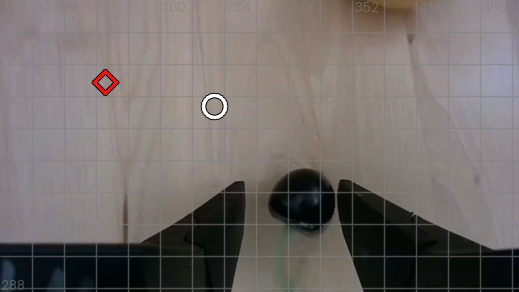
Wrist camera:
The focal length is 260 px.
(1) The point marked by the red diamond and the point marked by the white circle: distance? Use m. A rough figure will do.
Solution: 0.05 metres.
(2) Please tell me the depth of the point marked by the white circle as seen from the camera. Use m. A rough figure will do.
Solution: 0.12 metres.
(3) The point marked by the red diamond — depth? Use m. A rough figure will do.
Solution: 0.12 metres.
